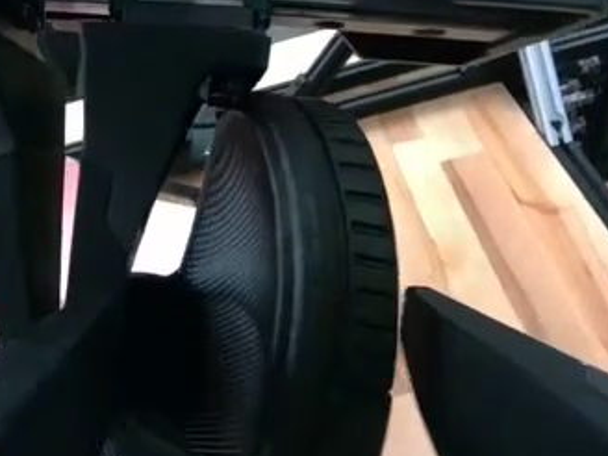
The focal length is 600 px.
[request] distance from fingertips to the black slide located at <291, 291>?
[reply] roughly 0.9 centimeters
